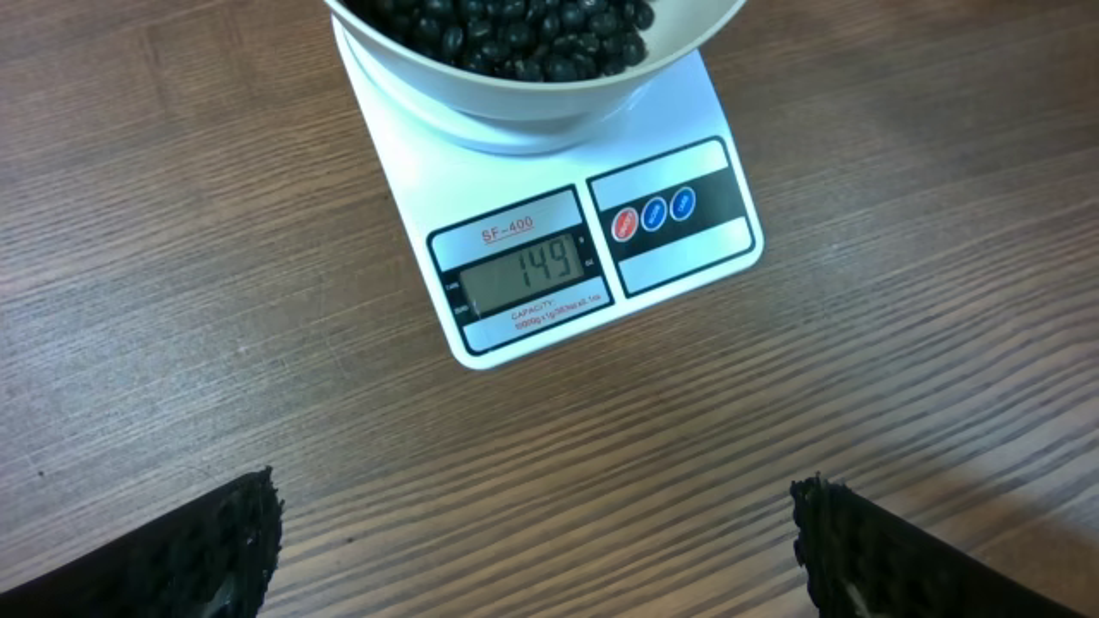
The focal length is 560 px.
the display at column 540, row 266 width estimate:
2cm
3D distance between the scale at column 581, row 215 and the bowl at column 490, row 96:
8cm
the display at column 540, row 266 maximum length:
5cm
